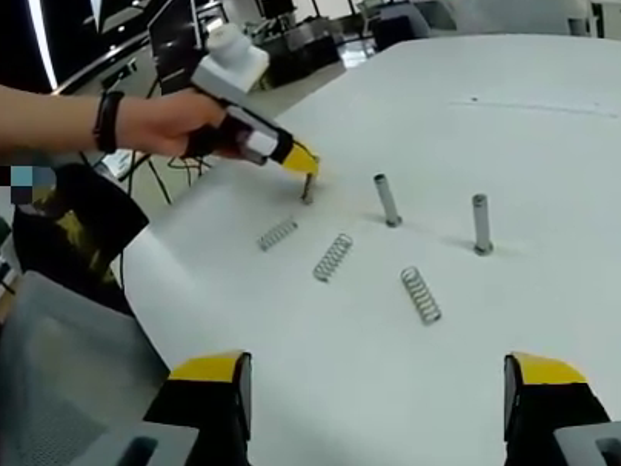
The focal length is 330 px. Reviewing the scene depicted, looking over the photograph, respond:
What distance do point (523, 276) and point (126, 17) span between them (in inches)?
251.11

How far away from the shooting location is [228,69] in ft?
0.993

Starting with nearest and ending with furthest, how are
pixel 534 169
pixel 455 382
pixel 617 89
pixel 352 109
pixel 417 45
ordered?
pixel 455 382, pixel 534 169, pixel 617 89, pixel 352 109, pixel 417 45

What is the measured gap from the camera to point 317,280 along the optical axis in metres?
0.316

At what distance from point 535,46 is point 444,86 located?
38.5cm

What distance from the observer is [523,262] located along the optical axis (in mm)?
227

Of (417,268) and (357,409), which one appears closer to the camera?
(357,409)

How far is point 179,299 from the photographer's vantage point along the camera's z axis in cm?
38.7

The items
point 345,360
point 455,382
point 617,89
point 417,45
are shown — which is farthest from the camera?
point 417,45

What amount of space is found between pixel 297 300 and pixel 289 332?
36 mm

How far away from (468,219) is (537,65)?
0.536 meters

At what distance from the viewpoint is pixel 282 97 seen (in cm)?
402.8

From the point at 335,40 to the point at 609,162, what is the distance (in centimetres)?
550.0

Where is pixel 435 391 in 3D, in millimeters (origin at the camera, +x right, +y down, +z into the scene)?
(80, 109, 189)

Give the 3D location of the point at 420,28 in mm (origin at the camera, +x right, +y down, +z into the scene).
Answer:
(1374, -2780, 3583)

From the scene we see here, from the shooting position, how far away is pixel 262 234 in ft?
1.359

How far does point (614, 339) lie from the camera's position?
0.142 m

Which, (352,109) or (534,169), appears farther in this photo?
(352,109)

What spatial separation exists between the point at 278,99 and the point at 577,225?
4.233 metres

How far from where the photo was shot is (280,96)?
161.60 inches

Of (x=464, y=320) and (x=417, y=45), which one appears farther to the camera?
(x=417, y=45)

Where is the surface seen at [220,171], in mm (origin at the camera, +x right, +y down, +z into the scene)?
(-193, -126, 661)

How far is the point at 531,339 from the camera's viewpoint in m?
0.181
